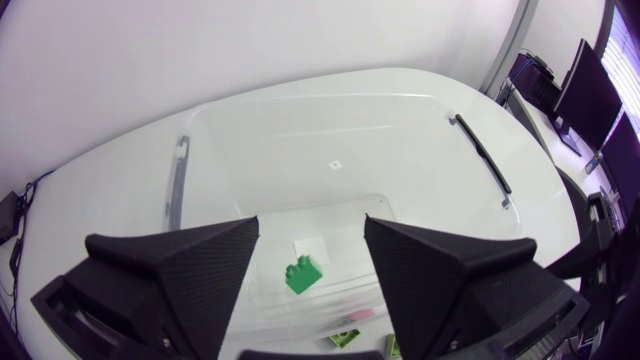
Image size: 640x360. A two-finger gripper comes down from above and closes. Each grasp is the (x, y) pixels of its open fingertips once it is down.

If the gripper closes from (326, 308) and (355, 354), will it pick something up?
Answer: Yes

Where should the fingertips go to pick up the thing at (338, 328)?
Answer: [[338, 308], [362, 339]]

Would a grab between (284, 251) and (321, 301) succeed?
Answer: Yes

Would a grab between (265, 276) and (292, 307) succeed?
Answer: No

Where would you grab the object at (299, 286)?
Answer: [[278, 293], [320, 262]]

